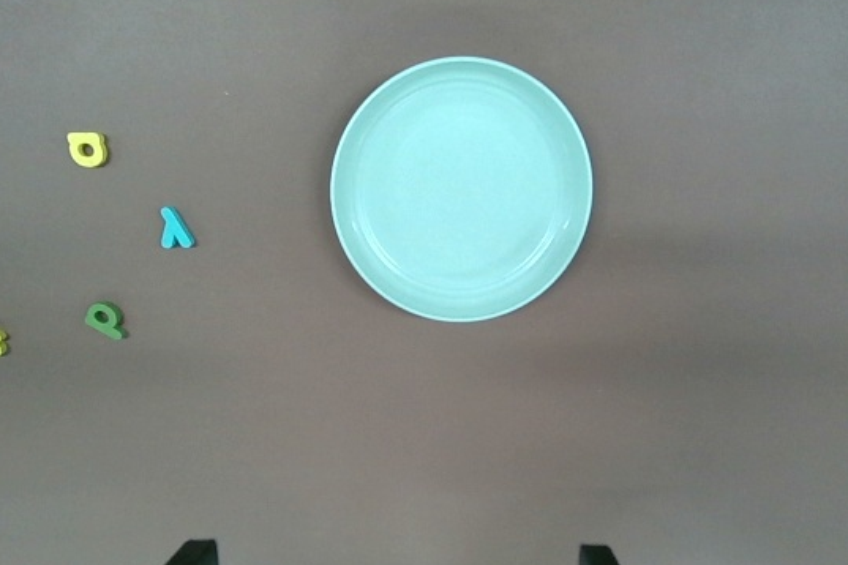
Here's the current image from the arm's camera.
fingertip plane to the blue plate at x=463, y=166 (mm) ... 330
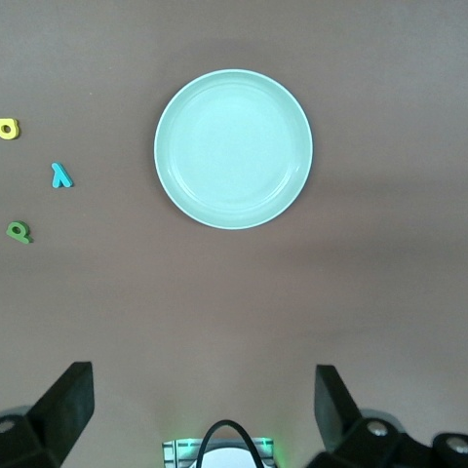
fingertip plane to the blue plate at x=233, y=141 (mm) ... 342
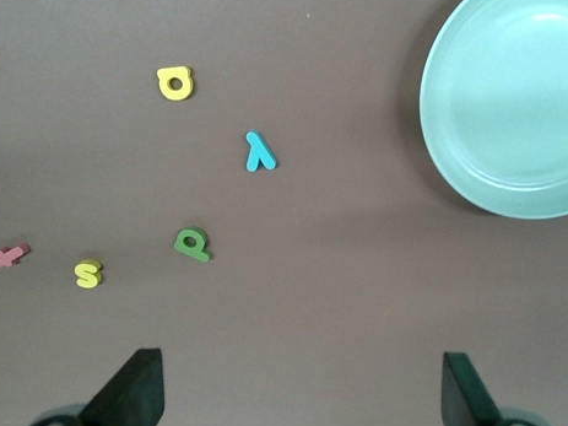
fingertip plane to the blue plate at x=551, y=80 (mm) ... 223
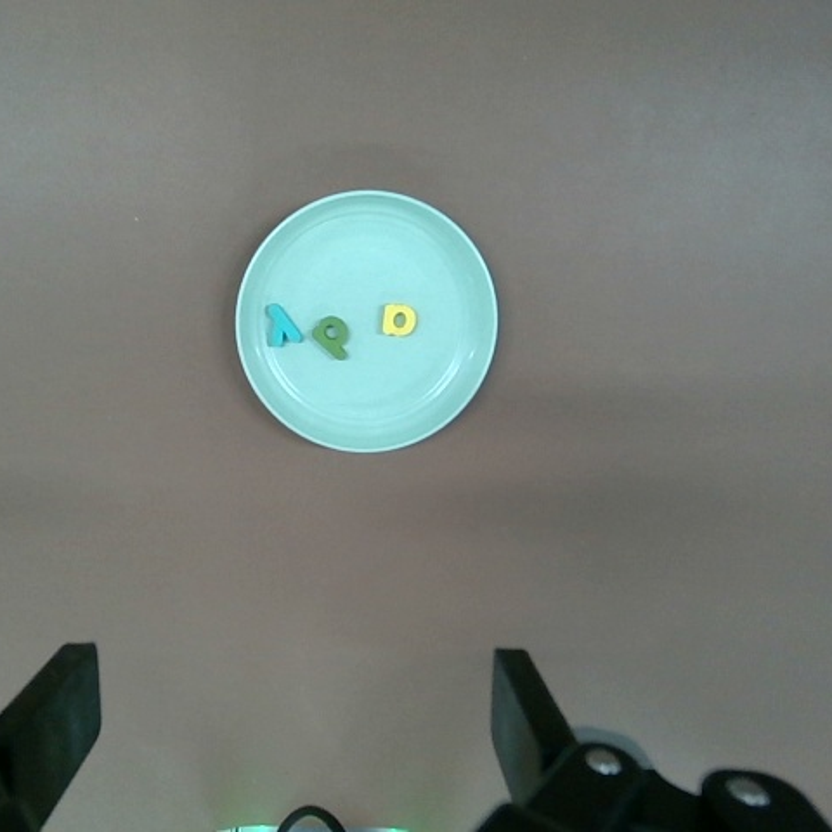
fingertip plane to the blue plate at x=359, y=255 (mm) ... 369
